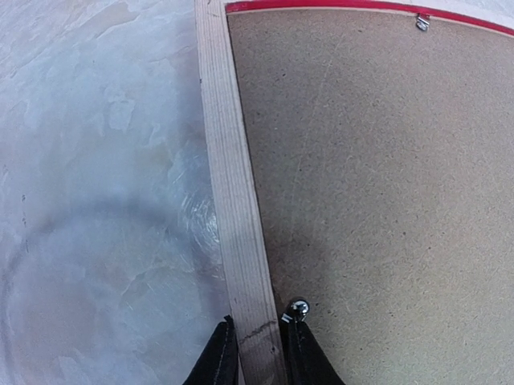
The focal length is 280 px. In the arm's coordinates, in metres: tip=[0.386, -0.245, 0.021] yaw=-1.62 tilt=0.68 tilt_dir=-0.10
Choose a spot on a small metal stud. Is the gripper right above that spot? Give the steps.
Small metal stud: pixel (297, 307)
Spot straight below the gripper: (261, 333)
Offset right in the picture ≈ 0.016 m
Offset up in the picture ≈ 0.008 m
Picture right, in the arm's axes = (cos(yaw), sin(yaw)) = (cos(-1.62), sin(-1.62)) = (-0.049, -0.999)
Picture up, in the arm's axes = (-sin(yaw), cos(yaw)) = (0.999, -0.049)
Move = offset right × picture right + offset up × picture up = 0.016 × (-0.049, -0.999) + 0.008 × (0.999, -0.049) = (0.007, -0.016) m
New position = tip + move = (0.386, -0.245) + (0.007, -0.016) = (0.393, -0.261) m
Length of the move = √(0.007² + (-0.016)²) = 0.017 m
Lined up (within 0.02 m)? 0.017 < 0.02, so yes
